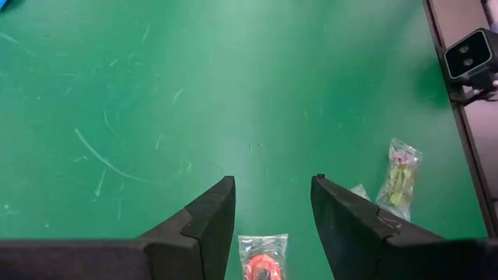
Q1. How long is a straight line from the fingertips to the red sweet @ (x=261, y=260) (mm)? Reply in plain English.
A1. The red sweet @ (x=261, y=260) is located 104mm from the end effector's fingertips.

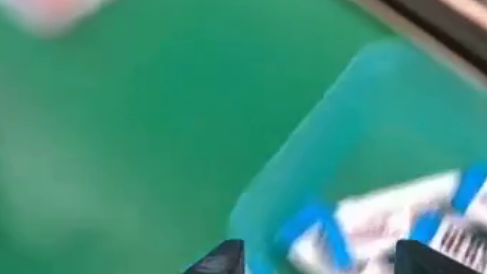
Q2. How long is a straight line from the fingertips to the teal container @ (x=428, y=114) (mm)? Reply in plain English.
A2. The teal container @ (x=428, y=114) is located 171mm from the end effector's fingertips.

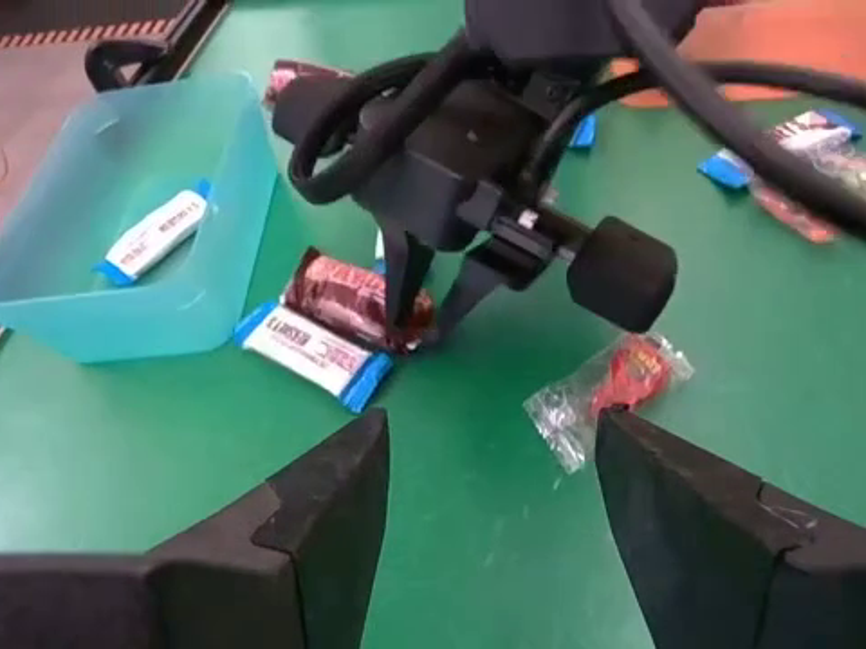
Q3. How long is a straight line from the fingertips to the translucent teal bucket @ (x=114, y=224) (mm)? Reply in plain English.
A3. The translucent teal bucket @ (x=114, y=224) is located 389mm from the end effector's fingertips.

